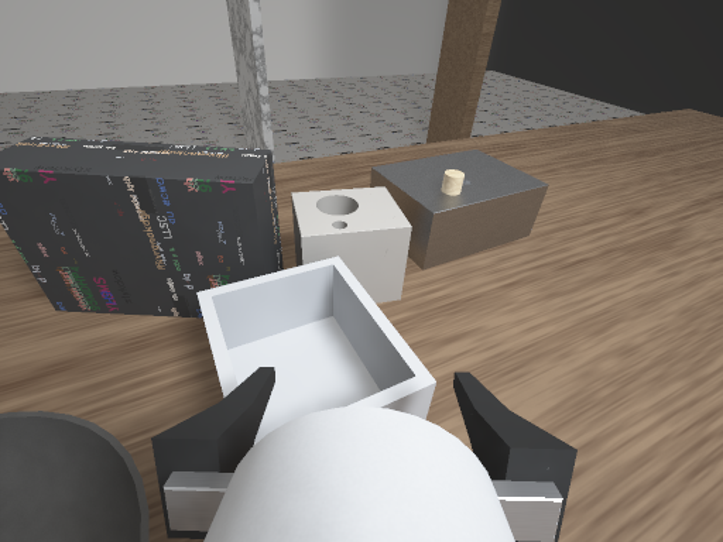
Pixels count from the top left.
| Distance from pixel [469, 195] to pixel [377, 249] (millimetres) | 129 |
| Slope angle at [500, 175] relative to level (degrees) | 0 |
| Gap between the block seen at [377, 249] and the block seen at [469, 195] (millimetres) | 27 |
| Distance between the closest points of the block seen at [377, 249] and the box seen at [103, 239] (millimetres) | 13 |
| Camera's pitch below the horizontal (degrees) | 38 |
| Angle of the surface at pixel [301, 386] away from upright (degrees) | 90 |
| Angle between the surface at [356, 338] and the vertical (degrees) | 1 |
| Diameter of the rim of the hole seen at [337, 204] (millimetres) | 35 |
